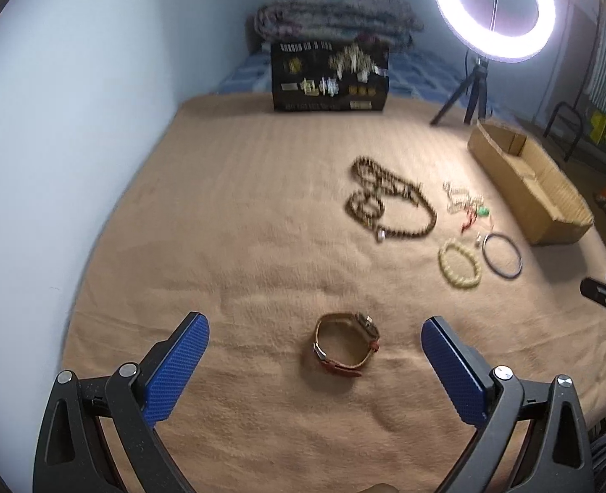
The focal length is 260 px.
Question: What distance separates pixel (147, 330) from the camera in cm? Round it. Digits only.
Answer: 23

Question: Which one is closer to the lens, pixel (467, 77) or pixel (304, 340), in this image?
Answer: pixel (304, 340)

Question: Tell me how far it is between pixel (293, 182) and pixel (147, 330). In cm, please. Round it. Digits only.
Answer: 26

Question: Which is the closer of the two, pixel (494, 91) or pixel (293, 182)?
Answer: pixel (293, 182)

